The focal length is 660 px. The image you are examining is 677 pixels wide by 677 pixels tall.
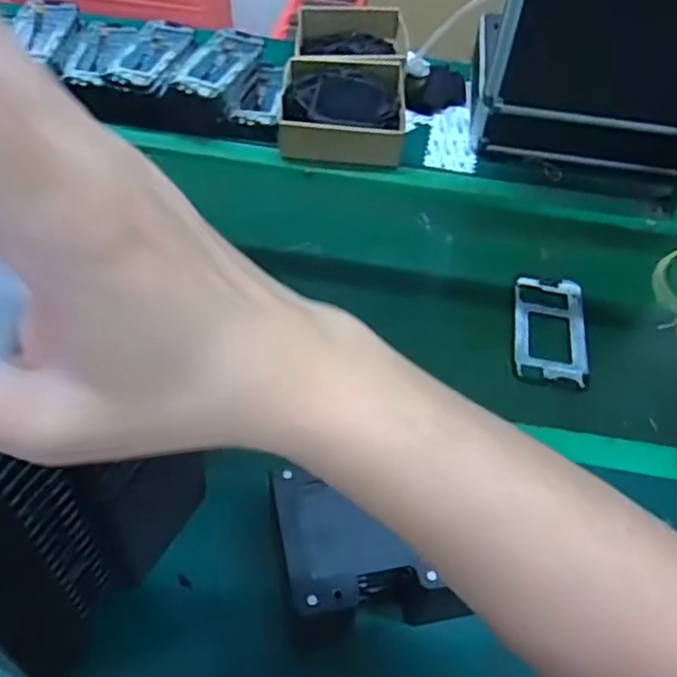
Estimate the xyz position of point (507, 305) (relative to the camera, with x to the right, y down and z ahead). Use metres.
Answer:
(0.190, -0.037, 0.737)

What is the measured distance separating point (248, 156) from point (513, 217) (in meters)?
0.36

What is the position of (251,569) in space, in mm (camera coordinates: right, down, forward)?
(-66, 175, 500)

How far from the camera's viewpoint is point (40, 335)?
15.3 centimetres

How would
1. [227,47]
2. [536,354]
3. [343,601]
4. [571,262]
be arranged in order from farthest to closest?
[227,47]
[571,262]
[536,354]
[343,601]

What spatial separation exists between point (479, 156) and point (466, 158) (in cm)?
2.1

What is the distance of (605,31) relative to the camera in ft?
2.45

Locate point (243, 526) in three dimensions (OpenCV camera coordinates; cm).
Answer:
(-7.3, 14.5, 50.8)

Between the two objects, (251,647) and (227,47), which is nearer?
(251,647)

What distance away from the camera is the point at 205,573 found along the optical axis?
502mm

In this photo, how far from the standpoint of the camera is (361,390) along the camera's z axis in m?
0.20

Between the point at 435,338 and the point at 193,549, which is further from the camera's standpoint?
the point at 435,338

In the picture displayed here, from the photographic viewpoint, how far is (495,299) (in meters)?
0.75

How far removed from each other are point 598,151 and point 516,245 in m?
0.19

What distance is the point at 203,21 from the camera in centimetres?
206.8

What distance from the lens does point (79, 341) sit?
15.6 cm

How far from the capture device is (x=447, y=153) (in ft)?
3.03

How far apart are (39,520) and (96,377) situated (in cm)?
25.2

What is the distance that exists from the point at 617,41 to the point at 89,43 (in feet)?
2.34

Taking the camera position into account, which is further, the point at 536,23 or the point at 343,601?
the point at 536,23

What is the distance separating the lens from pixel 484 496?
8.42 inches

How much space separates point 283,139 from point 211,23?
4.804 feet

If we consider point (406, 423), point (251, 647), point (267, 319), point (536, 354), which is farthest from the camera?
point (536, 354)
